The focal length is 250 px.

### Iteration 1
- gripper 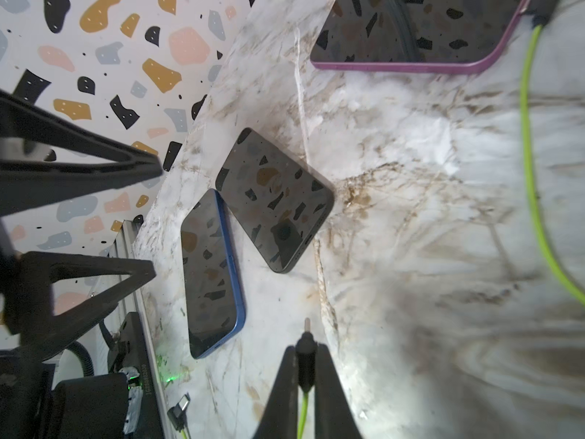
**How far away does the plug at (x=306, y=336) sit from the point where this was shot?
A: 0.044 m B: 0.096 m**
B

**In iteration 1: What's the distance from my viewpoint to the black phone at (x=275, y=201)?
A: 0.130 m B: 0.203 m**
B


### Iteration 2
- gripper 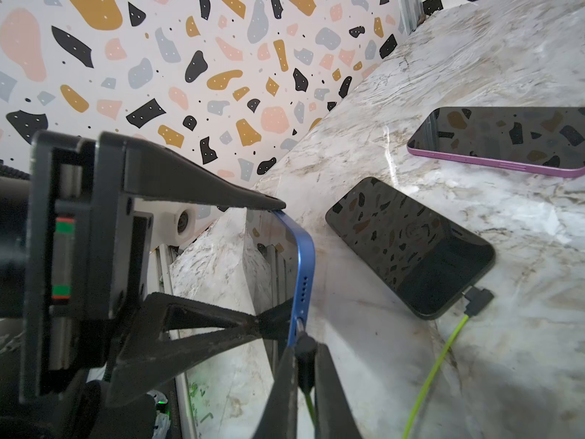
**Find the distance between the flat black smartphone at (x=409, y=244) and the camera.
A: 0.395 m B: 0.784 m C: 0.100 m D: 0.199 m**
D

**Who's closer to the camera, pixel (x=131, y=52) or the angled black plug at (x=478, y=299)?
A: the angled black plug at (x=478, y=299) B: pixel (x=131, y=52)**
A

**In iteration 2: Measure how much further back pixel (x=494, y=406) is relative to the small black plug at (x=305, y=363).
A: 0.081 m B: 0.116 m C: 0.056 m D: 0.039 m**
D

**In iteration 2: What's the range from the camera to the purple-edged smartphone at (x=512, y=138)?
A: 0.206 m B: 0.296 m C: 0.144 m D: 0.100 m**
A

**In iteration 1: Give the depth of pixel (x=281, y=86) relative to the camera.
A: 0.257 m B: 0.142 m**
A

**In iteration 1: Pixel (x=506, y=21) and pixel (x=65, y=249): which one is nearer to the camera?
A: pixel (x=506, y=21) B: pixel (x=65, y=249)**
A

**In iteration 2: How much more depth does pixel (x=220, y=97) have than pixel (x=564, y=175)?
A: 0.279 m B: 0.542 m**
A

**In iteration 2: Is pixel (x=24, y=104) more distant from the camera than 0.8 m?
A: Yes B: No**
B

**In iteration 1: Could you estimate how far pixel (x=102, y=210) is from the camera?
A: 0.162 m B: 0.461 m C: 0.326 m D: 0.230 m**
B

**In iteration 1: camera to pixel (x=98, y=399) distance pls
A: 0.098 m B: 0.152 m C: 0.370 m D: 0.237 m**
D

